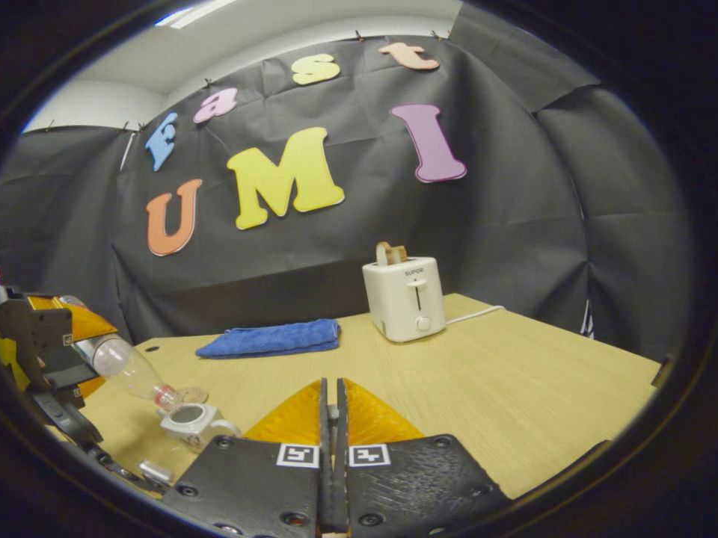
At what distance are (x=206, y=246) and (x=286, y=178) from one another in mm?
375

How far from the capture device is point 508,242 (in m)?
0.596

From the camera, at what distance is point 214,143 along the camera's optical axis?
693 mm

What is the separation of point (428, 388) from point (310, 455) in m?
0.245

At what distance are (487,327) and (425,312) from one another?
13.4 cm

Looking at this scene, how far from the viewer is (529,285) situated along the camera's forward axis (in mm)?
594

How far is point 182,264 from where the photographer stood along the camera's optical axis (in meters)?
0.685

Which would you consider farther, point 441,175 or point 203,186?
point 203,186

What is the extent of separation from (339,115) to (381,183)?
334 millimetres

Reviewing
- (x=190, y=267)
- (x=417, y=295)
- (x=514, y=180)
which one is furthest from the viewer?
(x=190, y=267)

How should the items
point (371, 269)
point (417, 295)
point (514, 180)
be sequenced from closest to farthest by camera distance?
point (417, 295) < point (371, 269) < point (514, 180)

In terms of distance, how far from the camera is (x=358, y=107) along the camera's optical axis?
2.063ft

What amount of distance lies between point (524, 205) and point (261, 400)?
817 millimetres

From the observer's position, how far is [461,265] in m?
0.648

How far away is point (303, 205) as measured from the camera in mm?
660

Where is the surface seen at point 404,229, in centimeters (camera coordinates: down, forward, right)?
(-12.4, 63.7, 12.7)

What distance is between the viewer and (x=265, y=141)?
66.3 cm

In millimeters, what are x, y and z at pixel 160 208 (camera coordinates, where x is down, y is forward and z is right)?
(-300, 699, -808)

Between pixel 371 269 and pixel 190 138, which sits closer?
pixel 371 269

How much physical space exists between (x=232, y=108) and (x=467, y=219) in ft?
3.421

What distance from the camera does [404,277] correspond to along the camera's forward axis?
412 millimetres

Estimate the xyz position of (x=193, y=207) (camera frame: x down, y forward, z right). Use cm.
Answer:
(-26.8, 69.8, -60.3)

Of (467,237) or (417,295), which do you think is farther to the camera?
(467,237)
